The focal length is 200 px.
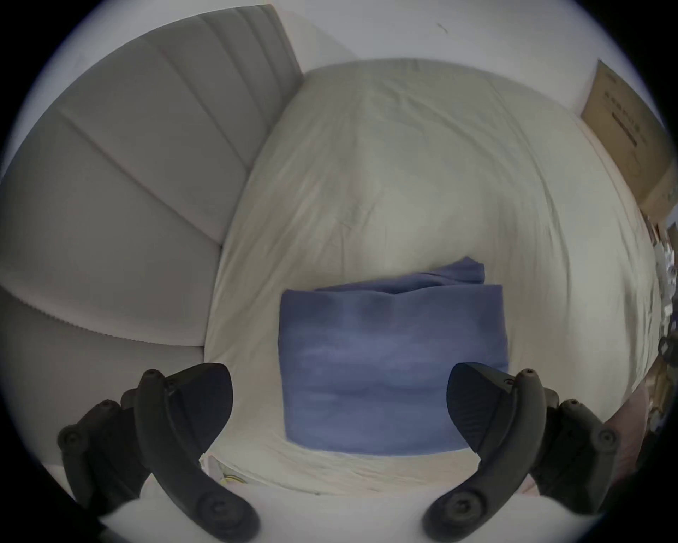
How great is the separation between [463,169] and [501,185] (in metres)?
0.07

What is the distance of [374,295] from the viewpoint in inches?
8.10

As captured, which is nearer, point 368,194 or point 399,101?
point 368,194

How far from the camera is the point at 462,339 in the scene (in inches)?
7.17

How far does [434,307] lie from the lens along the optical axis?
0.20m

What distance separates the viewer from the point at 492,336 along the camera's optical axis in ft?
0.58

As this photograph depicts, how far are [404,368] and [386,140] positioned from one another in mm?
340

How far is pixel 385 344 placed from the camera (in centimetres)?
19.1

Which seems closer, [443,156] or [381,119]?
[443,156]

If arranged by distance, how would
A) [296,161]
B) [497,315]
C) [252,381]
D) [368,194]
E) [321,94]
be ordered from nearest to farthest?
[497,315] → [252,381] → [368,194] → [296,161] → [321,94]

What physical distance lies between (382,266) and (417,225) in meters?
0.07

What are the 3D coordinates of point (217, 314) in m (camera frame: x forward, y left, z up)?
(0.245, 0.171, -0.059)

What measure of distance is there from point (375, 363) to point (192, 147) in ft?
1.40

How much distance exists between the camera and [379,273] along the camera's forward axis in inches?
8.77

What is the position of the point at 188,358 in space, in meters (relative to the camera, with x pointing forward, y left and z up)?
(0.241, 0.238, -0.136)

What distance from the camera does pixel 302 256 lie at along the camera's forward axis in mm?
248

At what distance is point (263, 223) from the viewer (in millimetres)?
278

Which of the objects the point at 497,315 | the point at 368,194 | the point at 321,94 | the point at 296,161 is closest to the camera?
the point at 497,315

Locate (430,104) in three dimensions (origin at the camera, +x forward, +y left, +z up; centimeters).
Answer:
(31.4, -20.3, 37.3)

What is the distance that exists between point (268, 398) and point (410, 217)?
11.31 inches

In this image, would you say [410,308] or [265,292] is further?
[265,292]

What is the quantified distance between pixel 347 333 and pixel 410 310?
0.07 meters

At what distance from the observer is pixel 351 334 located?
195 mm
